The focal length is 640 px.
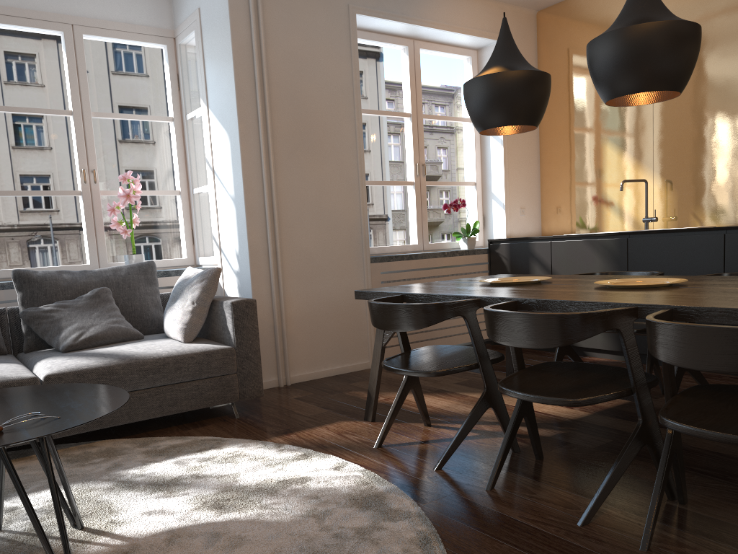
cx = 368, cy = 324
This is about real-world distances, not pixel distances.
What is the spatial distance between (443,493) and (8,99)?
58162 mm

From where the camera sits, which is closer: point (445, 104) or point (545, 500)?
point (545, 500)

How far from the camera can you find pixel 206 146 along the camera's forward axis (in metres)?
4.41

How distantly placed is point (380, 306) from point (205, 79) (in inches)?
101

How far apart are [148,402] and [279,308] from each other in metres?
1.26

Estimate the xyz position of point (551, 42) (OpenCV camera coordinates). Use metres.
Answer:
(1.54, -2.38, 5.37)

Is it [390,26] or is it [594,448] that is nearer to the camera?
[594,448]

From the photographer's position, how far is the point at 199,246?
55.6 feet

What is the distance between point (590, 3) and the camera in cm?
503

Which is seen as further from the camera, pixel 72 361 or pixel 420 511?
pixel 72 361

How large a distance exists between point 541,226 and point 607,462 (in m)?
3.52

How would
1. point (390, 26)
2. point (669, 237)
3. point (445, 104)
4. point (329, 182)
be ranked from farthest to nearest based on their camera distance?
point (445, 104)
point (390, 26)
point (329, 182)
point (669, 237)

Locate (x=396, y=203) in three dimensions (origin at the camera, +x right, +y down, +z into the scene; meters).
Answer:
(2.53, -11.11, 58.11)

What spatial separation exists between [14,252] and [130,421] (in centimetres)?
5520

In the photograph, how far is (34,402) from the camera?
6.68 ft

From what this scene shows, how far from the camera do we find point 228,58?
13.0ft

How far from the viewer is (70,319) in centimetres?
352

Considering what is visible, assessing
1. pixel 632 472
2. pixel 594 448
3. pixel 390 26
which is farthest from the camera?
pixel 390 26

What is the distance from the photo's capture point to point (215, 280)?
11.7ft

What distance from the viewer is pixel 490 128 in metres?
3.21

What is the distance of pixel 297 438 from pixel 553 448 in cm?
119

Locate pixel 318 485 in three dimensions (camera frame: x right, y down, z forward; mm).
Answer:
(-191, 610, 2431)

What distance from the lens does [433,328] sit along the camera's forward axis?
5.02m
